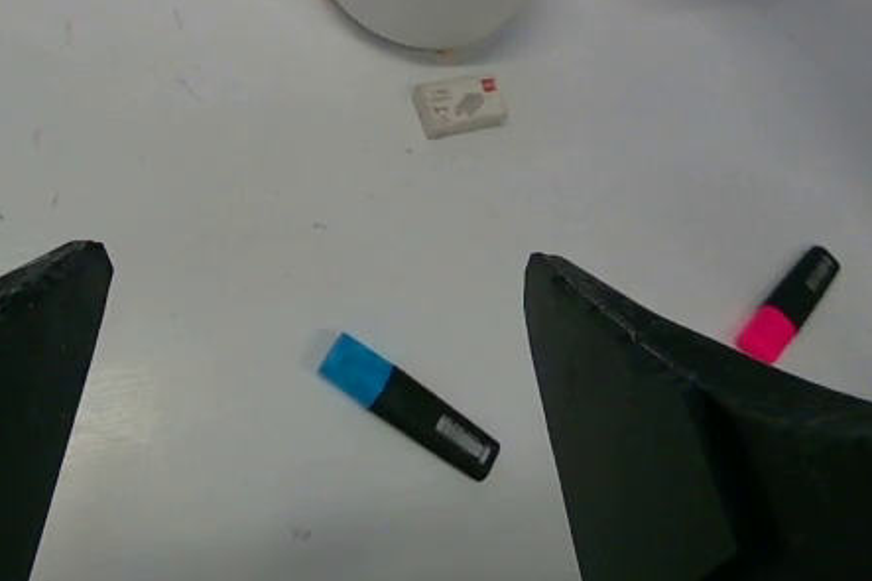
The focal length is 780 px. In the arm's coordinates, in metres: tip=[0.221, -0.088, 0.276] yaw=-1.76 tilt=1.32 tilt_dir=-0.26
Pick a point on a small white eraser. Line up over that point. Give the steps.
Small white eraser: at (467, 103)
Where the gripper would land: (186, 424)
Gap right in the image ~ 0.154 m
Gap up in the image ~ 0.195 m
Image right, in the arm's axes = (cos(yaw), sin(yaw)) = (cos(-1.76), sin(-1.76)) = (-0.188, -0.982)
Image up, in the arm's axes = (-sin(yaw), cos(yaw)) = (0.982, -0.188)
Move = gap right * image right + gap up * image up = 0.154 * (-0.188, -0.982) + 0.195 * (0.982, -0.188) = (0.163, -0.188) m
New position = tip + move = (0.221, -0.088) + (0.163, -0.188) = (0.384, -0.276) m
Length of the move = sqrt(0.163**2 + (-0.188)**2) = 0.249 m
Lined up before the move (within 0.02 m)? 0.249 >= 0.02, so no
